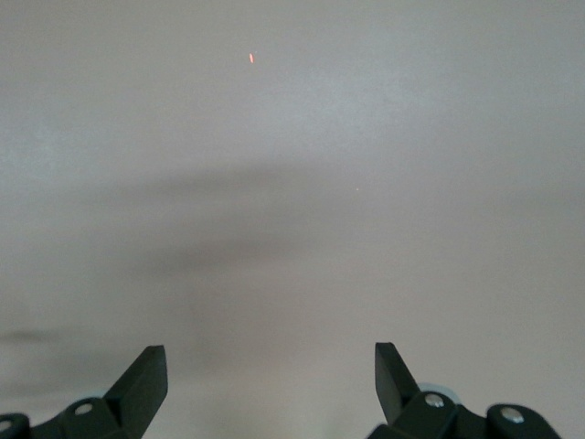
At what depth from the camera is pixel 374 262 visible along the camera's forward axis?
53.5 cm

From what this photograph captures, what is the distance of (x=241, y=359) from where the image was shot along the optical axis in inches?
22.28

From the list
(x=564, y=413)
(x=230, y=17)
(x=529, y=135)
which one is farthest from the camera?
(x=564, y=413)

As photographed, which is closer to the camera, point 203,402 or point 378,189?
point 378,189

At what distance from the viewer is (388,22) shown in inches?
18.27

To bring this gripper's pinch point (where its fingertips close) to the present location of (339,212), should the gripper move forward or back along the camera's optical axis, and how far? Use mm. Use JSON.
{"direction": "forward", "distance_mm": 354}

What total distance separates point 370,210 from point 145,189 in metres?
0.326

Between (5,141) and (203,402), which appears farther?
(203,402)

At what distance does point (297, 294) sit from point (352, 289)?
84 millimetres

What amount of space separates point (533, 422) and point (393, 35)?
485 mm

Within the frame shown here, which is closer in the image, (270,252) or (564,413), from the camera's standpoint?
(270,252)

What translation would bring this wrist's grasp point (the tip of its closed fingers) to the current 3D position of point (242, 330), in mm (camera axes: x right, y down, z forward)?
(-71, 112, 391)

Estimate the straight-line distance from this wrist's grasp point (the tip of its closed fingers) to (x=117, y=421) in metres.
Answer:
0.070

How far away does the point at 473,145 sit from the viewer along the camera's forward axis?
1.640 feet

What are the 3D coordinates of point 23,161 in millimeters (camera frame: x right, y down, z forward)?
(-383, -84, 494)

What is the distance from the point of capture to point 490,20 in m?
0.465

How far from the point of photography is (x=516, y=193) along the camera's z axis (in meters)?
0.515

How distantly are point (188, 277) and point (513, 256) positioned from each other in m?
0.495

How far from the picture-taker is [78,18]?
0.458m

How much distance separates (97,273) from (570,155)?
718 millimetres

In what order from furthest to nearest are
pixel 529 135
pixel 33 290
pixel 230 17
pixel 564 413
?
pixel 564 413, pixel 33 290, pixel 529 135, pixel 230 17

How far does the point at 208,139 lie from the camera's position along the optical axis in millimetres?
492

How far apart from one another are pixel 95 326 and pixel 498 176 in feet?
2.137

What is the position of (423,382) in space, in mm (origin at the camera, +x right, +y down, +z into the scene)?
(213, 268, 581)

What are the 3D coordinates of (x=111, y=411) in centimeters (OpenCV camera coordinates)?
(-5.8, 6.0, 11.1)

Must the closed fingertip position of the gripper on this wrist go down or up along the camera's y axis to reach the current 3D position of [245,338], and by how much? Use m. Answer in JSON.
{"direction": "down", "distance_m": 0.127}

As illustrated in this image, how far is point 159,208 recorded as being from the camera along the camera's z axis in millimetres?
511
